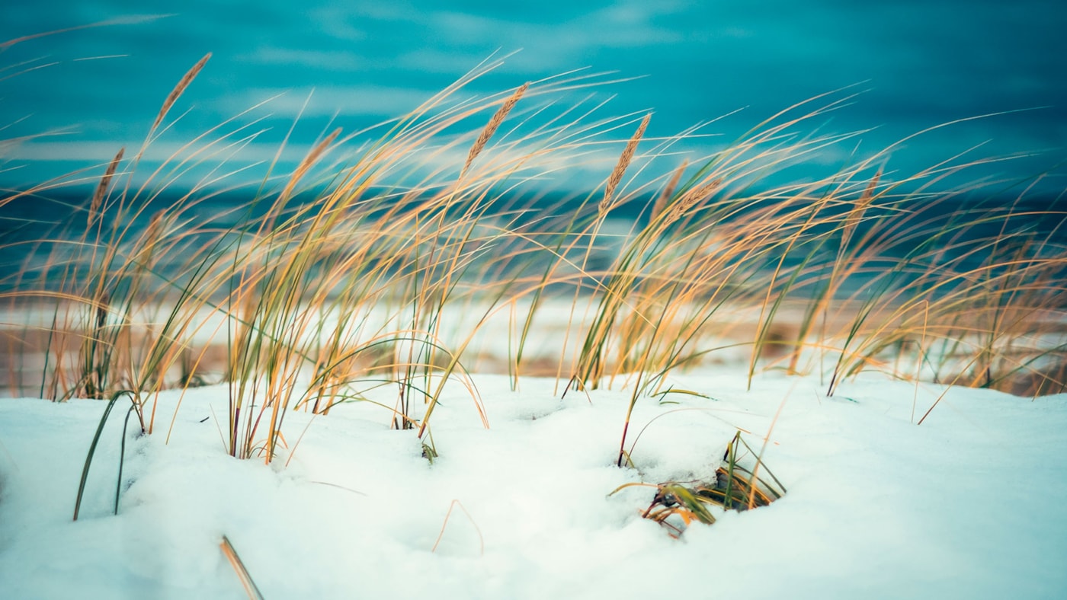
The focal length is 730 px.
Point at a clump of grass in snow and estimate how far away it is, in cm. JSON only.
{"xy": [712, 493], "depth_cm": 150.4}
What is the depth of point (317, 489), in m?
1.44
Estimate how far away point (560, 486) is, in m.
1.49
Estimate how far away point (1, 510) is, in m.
1.32
